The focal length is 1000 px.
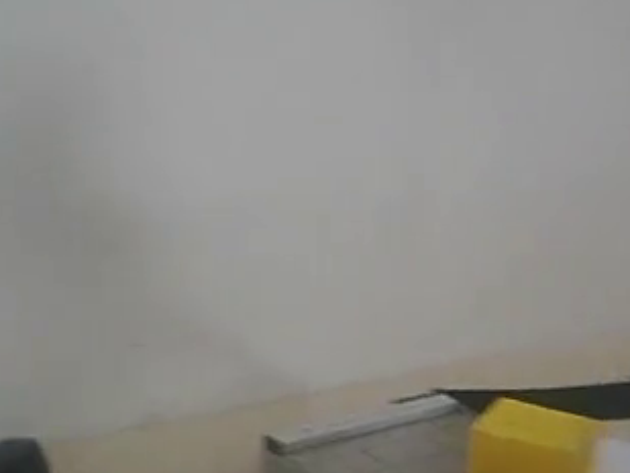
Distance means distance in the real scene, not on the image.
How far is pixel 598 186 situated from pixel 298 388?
373mm

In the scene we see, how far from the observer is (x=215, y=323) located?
797 mm

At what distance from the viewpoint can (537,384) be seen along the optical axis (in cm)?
90.7

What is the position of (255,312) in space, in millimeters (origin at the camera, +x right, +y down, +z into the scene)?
(-48, 62, 815)

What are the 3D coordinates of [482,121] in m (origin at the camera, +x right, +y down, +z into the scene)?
(0.149, -0.103, 0.890)

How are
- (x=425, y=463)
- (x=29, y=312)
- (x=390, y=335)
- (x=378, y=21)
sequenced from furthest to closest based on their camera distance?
1. (x=390, y=335)
2. (x=378, y=21)
3. (x=29, y=312)
4. (x=425, y=463)

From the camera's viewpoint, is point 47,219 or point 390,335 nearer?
point 47,219

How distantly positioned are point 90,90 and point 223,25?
0.11 metres

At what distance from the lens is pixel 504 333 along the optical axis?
0.97m

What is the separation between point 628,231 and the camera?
1.03 meters

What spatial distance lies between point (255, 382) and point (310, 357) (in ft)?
0.18

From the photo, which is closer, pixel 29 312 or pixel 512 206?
pixel 29 312

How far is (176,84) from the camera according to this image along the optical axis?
0.73 meters

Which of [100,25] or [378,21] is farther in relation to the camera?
[378,21]

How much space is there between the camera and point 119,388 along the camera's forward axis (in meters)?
0.77

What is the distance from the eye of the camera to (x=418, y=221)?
879 mm

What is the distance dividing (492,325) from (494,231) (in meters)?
0.10

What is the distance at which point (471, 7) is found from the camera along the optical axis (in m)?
0.85

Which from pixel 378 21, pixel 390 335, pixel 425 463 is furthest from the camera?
pixel 390 335

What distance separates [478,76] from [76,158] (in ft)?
1.18

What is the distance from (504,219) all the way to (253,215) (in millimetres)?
267

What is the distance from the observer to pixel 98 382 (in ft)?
2.48

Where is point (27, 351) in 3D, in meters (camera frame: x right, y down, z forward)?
(-0.202, 0.082, 0.721)
